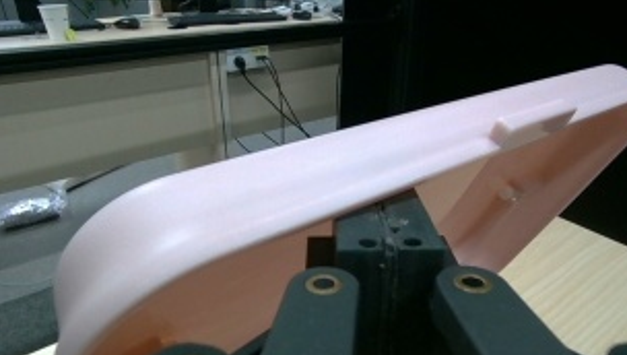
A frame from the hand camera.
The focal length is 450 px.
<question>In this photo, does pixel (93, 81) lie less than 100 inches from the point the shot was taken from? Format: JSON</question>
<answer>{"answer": true}</answer>
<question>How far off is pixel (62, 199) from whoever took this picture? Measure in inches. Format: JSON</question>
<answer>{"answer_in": 76.5}</answer>
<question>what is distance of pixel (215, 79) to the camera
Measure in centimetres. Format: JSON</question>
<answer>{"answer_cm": 155.3}</answer>
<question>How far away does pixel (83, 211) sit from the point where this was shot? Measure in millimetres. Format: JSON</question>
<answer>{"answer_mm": 1905}</answer>
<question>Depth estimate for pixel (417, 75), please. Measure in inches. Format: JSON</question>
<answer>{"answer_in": 54.7}</answer>
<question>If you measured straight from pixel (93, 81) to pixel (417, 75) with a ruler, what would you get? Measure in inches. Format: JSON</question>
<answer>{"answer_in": 38.9}</answer>
